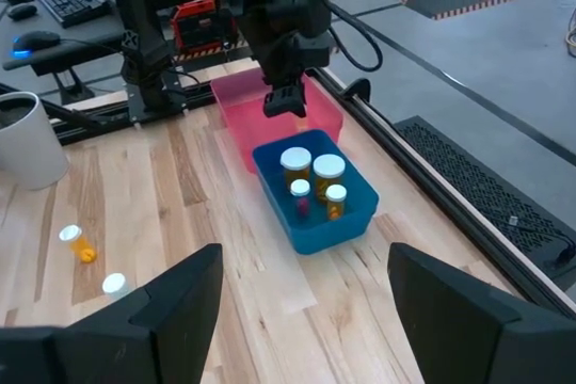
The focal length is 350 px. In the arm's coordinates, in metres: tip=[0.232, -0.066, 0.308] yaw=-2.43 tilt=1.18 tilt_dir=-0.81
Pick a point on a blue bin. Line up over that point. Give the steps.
Blue bin: pixel (316, 234)
Spot straight below the gripper: below the picture
Error right in the picture: about 0.023 m
Error up in the picture: about 0.231 m
Picture right, in the arm's axes = (cos(yaw), sin(yaw)) = (cos(-2.43), sin(-2.43)) = (-0.757, -0.653)
Picture up, in the arm's axes = (-sin(yaw), cos(yaw)) = (0.653, -0.757)
Move = error right * picture right + error up * picture up = 0.023 * (-0.757, -0.653) + 0.231 * (0.653, -0.757) = (0.133, -0.190) m
New position = tip + move = (0.232, -0.066) + (0.133, -0.190) = (0.365, -0.256) m
Length of the move = sqrt(0.133^2 + (-0.190)^2) = 0.232 m
Lined up before the move (within 0.02 m)? 0.232 >= 0.02, so no
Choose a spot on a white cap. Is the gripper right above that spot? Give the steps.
White cap: pixel (330, 163)
Spot straight below the gripper: below the picture
Error right in the picture: about 0.055 m
Error up in the picture: about 0.336 m
Picture right, in the arm's axes = (cos(yaw), sin(yaw)) = (cos(-2.43), sin(-2.43)) = (-0.757, -0.653)
Picture up, in the arm's axes = (-sin(yaw), cos(yaw)) = (0.653, -0.757)
Move = error right * picture right + error up * picture up = 0.055 * (-0.757, -0.653) + 0.336 * (0.653, -0.757) = (0.178, -0.290) m
New position = tip + move = (0.232, -0.066) + (0.178, -0.290) = (0.410, -0.356) m
Length of the move = sqrt(0.178^2 + (-0.290)^2) = 0.340 m
Lined up (within 0.02 m)? 0.340 >= 0.02, so no
